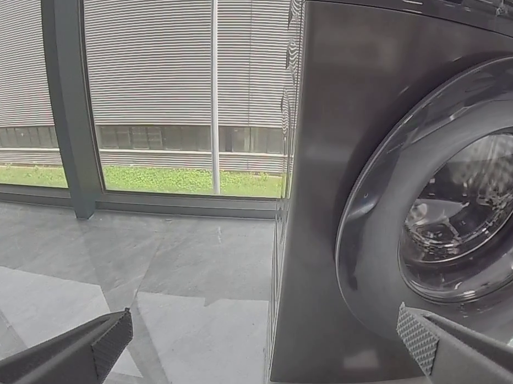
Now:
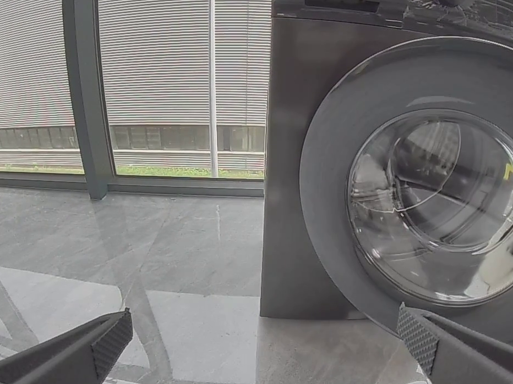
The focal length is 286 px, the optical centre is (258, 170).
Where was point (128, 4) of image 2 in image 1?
out of view
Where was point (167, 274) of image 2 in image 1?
[159, 318]
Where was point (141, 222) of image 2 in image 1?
[132, 248]
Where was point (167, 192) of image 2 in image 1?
[162, 210]
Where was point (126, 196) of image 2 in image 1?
[117, 215]
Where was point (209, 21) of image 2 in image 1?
[211, 21]
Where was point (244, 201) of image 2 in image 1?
[249, 223]
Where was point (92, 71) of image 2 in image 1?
[76, 73]
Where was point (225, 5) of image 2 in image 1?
[229, 4]
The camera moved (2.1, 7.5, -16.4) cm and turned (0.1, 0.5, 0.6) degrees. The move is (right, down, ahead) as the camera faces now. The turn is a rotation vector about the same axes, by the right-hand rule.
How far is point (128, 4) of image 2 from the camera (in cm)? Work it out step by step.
Match in image 1: out of view, so can't triangulate
Depth ≈ 106.0 cm
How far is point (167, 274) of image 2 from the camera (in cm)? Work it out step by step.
Match in image 1: (159, 318)
Lens distortion: too large to triangulate
Depth ≈ 86.5 cm
